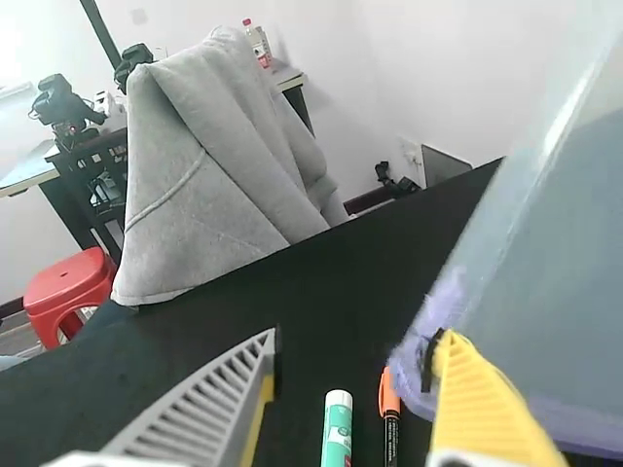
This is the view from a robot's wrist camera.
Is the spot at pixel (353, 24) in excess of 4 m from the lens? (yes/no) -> No.
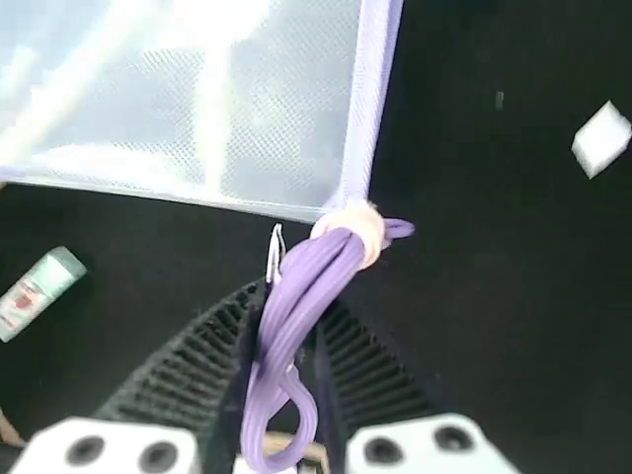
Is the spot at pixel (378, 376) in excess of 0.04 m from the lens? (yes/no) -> Yes.
